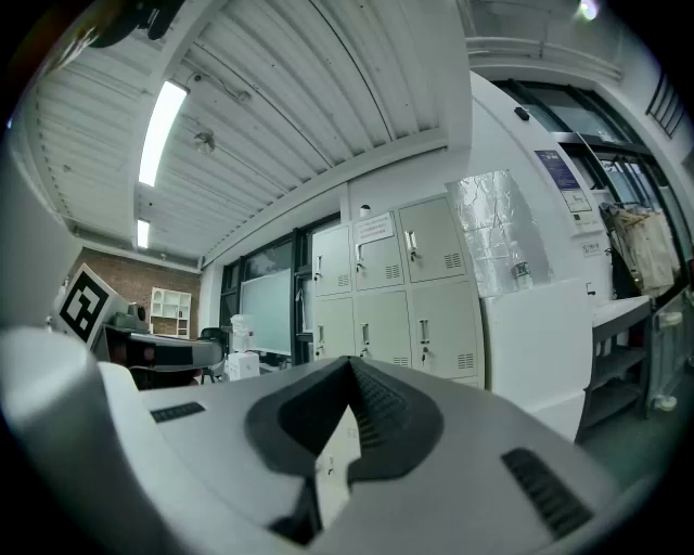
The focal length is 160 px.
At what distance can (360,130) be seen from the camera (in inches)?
49.91

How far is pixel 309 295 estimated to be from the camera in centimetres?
210.7

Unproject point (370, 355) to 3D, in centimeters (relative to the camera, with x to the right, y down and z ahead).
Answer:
(10.1, 39.4, 79.2)

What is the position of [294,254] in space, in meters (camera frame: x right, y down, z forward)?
(-0.797, -0.339, 2.252)

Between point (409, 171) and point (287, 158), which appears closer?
point (409, 171)

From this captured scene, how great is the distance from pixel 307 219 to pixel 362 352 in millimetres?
1976

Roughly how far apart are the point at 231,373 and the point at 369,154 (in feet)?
9.848

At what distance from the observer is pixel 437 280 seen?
70.7 centimetres

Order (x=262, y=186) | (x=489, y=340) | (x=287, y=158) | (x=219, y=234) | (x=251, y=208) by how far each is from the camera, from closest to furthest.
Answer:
(x=489, y=340), (x=287, y=158), (x=262, y=186), (x=251, y=208), (x=219, y=234)

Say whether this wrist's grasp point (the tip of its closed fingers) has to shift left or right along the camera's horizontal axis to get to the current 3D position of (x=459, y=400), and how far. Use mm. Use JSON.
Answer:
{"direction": "right", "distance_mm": 49}

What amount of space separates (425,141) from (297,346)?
2.722 meters

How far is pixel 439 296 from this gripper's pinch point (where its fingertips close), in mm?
715

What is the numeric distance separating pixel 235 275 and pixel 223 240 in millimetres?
835

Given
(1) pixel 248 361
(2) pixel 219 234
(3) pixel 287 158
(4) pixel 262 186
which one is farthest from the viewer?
(2) pixel 219 234

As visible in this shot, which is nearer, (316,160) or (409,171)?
(409,171)

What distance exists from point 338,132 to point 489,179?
1.385 meters

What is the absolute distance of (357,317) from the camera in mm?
870

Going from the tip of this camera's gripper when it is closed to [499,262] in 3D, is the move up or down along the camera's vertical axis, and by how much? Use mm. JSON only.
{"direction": "up", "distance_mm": 126}

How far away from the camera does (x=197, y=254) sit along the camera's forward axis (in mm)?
3387

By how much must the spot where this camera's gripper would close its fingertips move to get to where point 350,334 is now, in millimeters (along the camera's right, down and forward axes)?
(9, 254, 761)

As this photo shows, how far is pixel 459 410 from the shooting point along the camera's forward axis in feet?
0.139

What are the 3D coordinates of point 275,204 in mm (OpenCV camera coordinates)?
(-1086, -1076, 2158)

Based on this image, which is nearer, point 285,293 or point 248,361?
point 248,361

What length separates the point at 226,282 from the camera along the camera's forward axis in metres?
3.490

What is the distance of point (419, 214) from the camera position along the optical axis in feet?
2.634

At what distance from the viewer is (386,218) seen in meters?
0.892

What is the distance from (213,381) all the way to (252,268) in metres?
2.133
